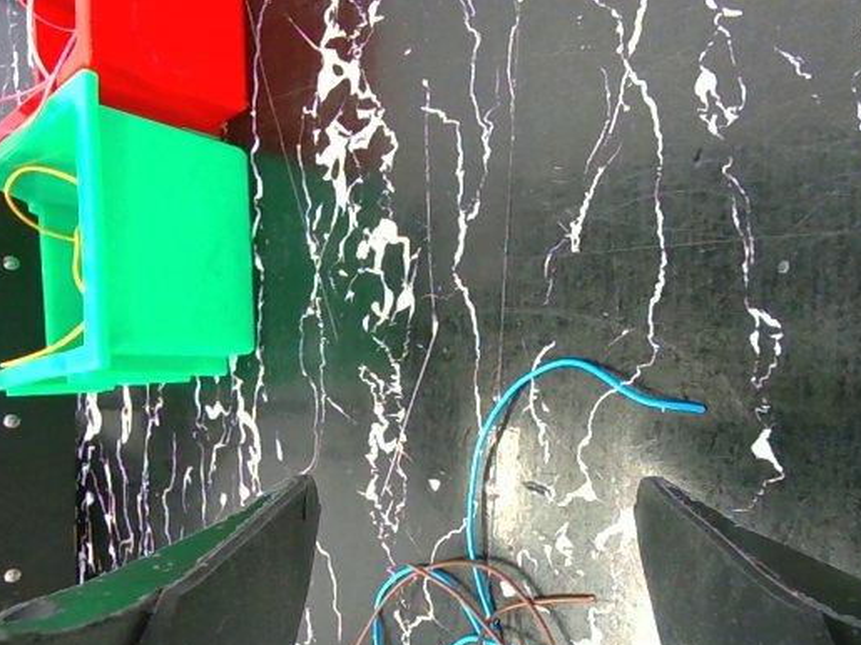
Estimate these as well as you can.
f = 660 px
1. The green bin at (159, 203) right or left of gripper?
left
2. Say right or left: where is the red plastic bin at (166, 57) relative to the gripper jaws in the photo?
left
